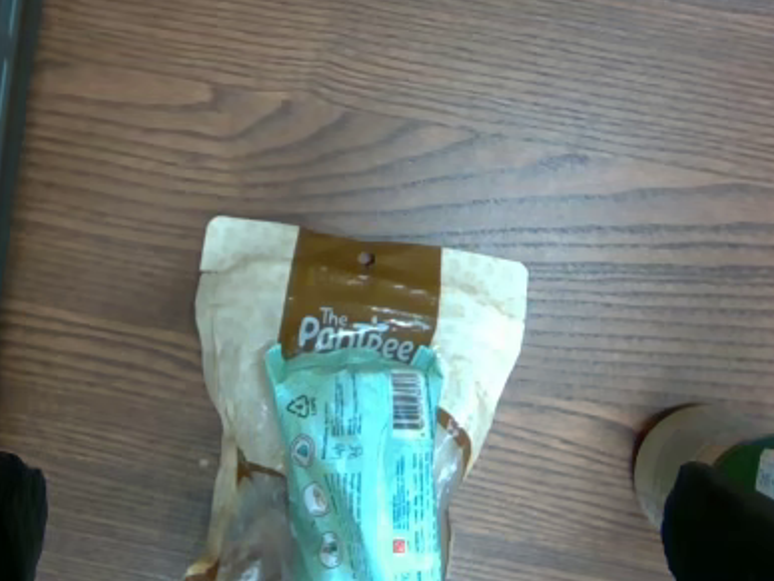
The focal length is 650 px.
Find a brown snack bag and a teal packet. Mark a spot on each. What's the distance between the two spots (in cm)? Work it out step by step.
Brown snack bag: at (308, 290), depth ≈ 29.2 cm
Teal packet: at (356, 400), depth ≈ 26.5 cm
Difference in the image plane ≈ 4.9 cm
Depth difference = 29.2 - 26.5 = 2.7 cm
Straight-line distance = √(difference in the image plane² + depth difference²) = √(4.9² + 2.7²) = 5.6 cm
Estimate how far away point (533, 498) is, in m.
0.312
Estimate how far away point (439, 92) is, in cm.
31.5
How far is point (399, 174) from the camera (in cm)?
31.5
